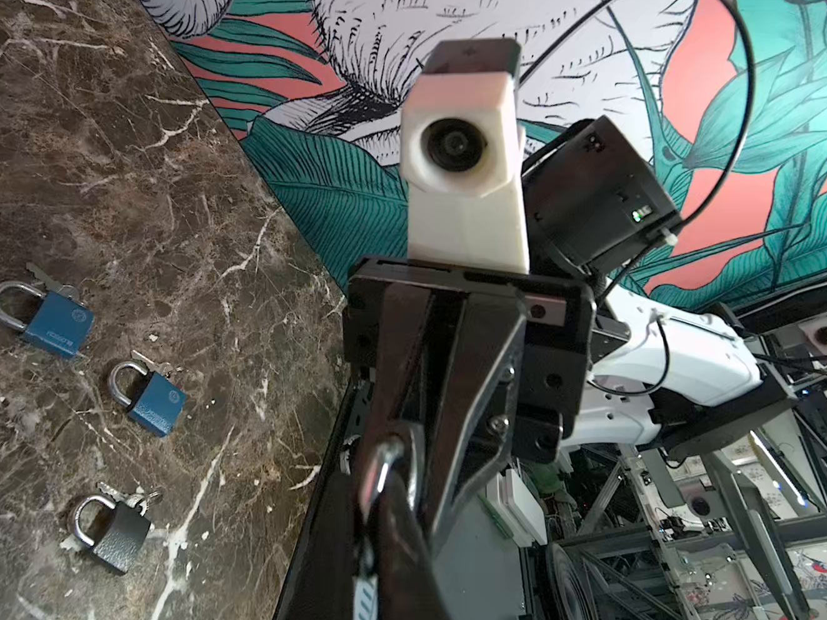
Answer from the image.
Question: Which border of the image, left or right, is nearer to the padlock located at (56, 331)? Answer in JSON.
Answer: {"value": "left"}

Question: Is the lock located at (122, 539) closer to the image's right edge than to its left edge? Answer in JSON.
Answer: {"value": "no"}

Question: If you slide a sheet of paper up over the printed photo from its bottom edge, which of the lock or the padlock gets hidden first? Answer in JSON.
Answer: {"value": "the lock"}

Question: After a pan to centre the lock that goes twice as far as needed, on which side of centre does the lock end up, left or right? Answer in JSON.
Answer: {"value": "right"}

